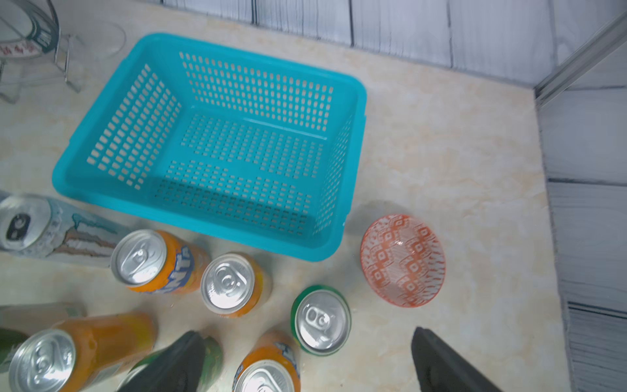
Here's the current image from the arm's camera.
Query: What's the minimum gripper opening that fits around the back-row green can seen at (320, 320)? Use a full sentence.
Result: The physical width of the back-row green can seen at (320, 320) comes out to 5.9 centimetres.
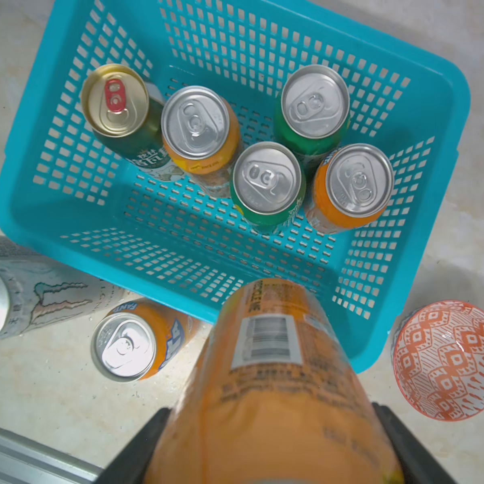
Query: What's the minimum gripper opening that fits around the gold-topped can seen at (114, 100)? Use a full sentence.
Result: The physical width of the gold-topped can seen at (114, 100) comes out to 5.5 centimetres.
